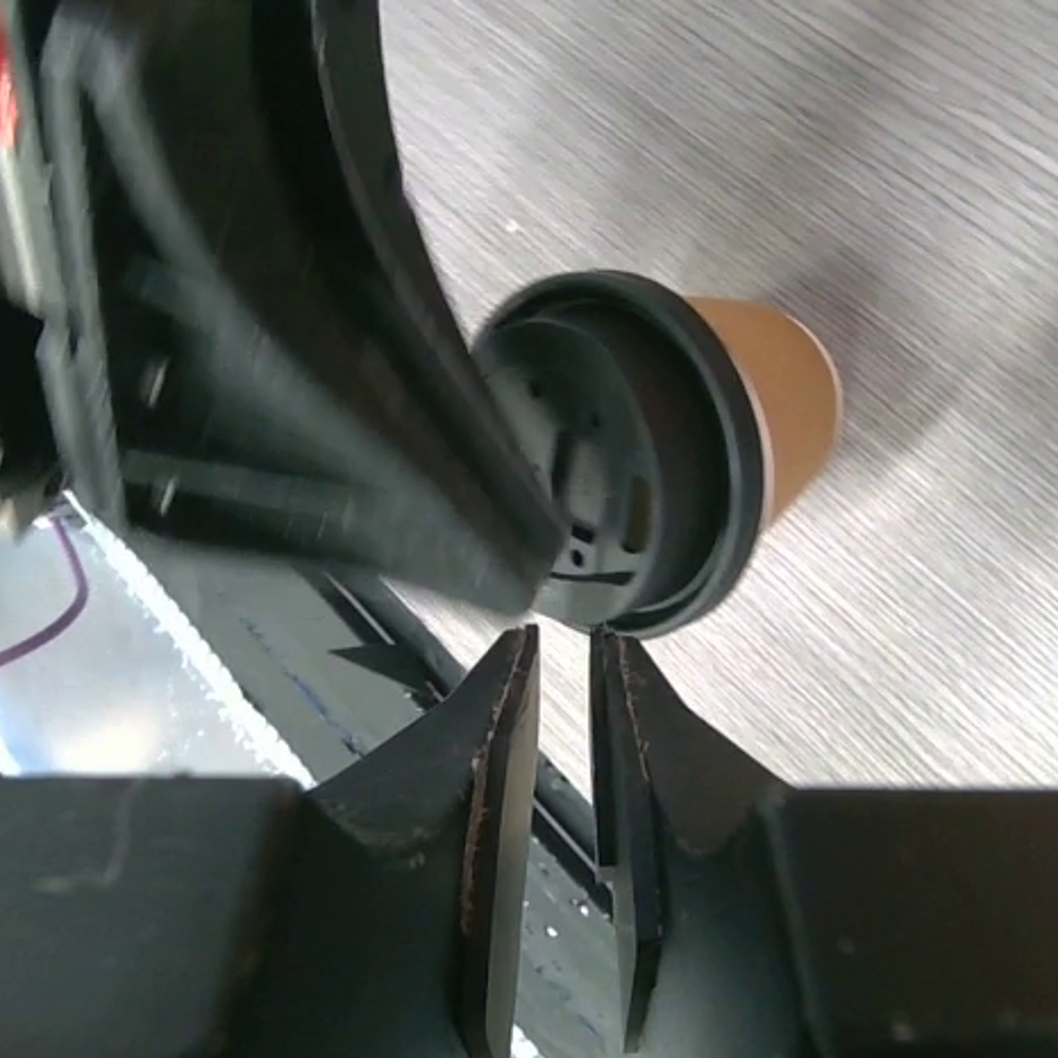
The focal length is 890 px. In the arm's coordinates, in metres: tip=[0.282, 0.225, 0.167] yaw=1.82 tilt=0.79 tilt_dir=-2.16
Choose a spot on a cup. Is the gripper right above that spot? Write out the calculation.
Cup: at (784, 387)
Spot straight below the gripper: (713, 562)
Offset right in the image ≈ -0.003 m
Offset up in the image ≈ 0.034 m
Image right, in the arm's axes = (cos(yaw), sin(yaw)) = (cos(1.82), sin(1.82)) = (-0.247, 0.969)
Image up, in the arm's axes = (-sin(yaw), cos(yaw)) = (-0.969, -0.247)
Move = offset right * image right + offset up * image up = -0.003 * (-0.247, 0.969) + 0.034 * (-0.969, -0.247) = (-0.032, -0.011) m
New position = tip + move = (0.282, 0.225) + (-0.032, -0.011) = (0.250, 0.214) m
Distance to move = sqrt((-0.032)^2 + (-0.011)^2) = 0.034 m
Lined up (within 0.02 m)? 0.034 >= 0.02, so no
